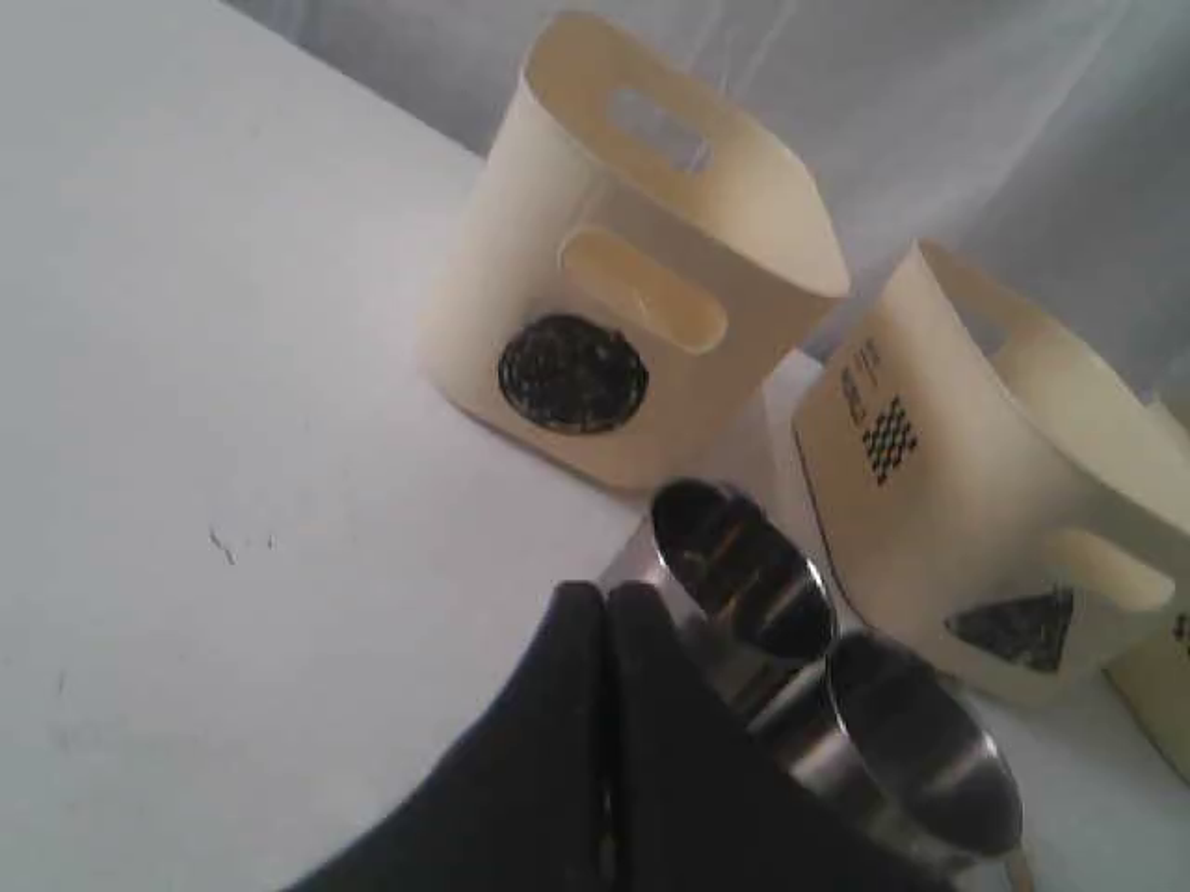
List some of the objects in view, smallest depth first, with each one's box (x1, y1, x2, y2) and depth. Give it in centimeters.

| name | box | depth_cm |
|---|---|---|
| metal cup | [599, 479, 837, 719] | 36.7 |
| metal cup | [753, 632, 1023, 873] | 37.2 |
| beige plastic basket | [422, 13, 850, 487] | 40.1 |
| beige plastic basket | [794, 243, 1190, 702] | 43.9 |

